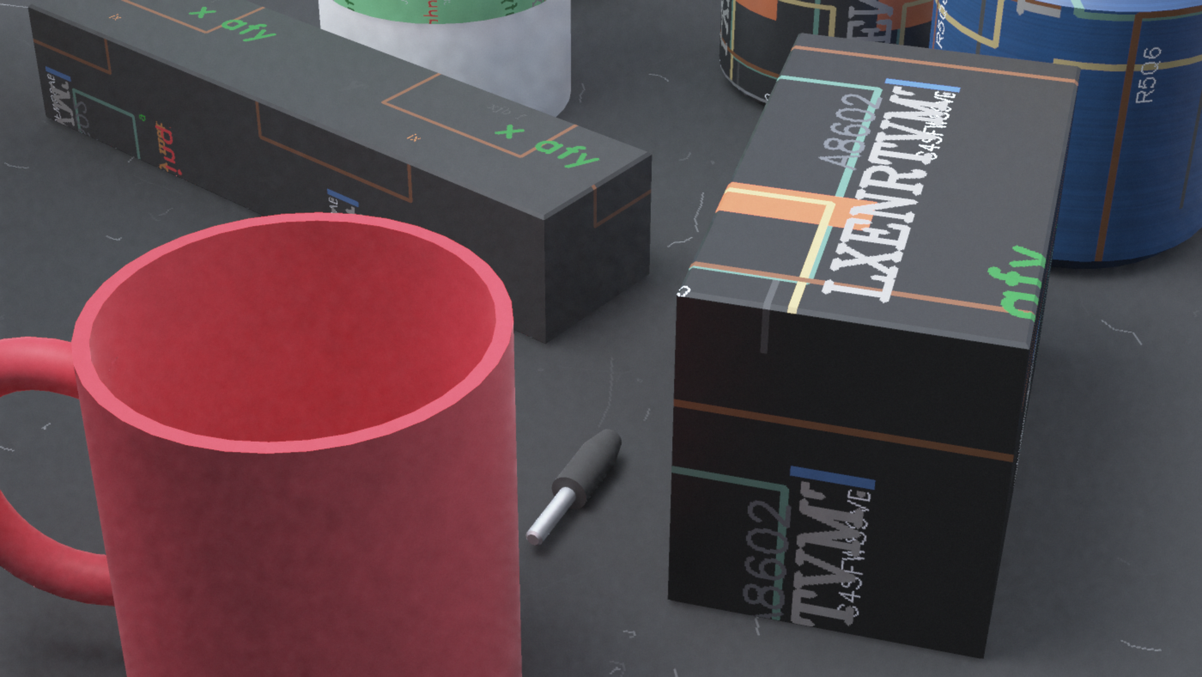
Find the distance between the plug at (578, 481) and the camera. In centimeters, please. Digits only.

44.4

Distance of the spot at pixel (352, 412) from the lens, in centimeters? Digits only.

40.8

Where along the depth axis is the spot at pixel (805, 166), counting from the camera, in centimeters? Digits only.

42.1

Estimate the distance from the camera to the box at (353, 141). In centimeters, please. Digits only.

51.6

Tell me if the spot at pixel (47, 545) is nearer to the camera than 89 centimeters. Answer yes or no.

yes

If I'm looking through this camera, how far away is the spot at pixel (1110, 62), in centimeters? Digits only.

49.5

i need the depth for the spot at pixel (729, 137)
In centimeters, please. Digits only.

59.7

